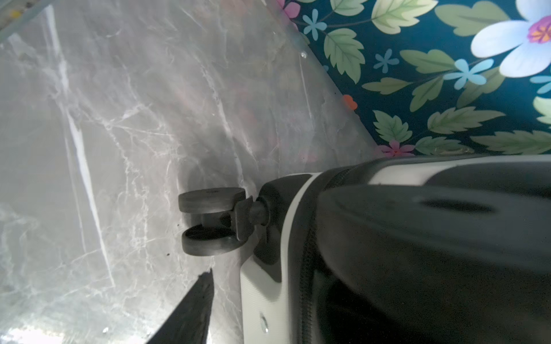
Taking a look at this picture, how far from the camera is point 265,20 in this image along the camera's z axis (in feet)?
0.802

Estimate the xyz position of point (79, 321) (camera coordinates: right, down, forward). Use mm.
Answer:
(-147, 110, 152)

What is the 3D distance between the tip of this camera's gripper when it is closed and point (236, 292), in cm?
14.7

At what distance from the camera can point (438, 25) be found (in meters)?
0.207

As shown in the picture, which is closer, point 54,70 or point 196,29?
point 54,70

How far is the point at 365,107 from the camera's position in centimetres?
31.5

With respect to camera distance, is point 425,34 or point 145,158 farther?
point 425,34

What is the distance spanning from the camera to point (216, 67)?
0.210m

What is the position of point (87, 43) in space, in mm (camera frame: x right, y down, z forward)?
(-145, -100, 157)

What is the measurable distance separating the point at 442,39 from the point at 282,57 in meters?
0.179

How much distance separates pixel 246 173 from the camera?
0.735 feet

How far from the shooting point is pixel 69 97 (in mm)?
151

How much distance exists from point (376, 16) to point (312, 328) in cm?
29.6

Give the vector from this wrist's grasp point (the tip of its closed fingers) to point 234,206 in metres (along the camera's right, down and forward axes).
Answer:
(-0.023, -0.027, 0.054)

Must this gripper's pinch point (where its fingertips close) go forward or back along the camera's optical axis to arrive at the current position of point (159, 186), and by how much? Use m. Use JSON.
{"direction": "forward", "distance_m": 0.086}

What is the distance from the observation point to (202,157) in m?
0.200

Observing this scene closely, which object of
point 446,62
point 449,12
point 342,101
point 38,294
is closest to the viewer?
point 38,294

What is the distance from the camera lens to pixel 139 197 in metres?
0.173

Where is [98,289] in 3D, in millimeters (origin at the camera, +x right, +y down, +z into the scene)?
(-137, 89, 158)

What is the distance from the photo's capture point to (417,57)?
0.769ft

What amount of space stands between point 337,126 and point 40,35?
32.6 cm

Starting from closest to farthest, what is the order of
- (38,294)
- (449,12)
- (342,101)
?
1. (38,294)
2. (449,12)
3. (342,101)

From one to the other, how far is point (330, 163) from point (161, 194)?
23.1cm

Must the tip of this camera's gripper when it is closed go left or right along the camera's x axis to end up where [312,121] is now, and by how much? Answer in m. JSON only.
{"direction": "right", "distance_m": 0.069}

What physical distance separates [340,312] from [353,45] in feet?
0.965

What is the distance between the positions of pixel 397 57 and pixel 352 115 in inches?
3.84

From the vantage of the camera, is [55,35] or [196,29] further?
[196,29]
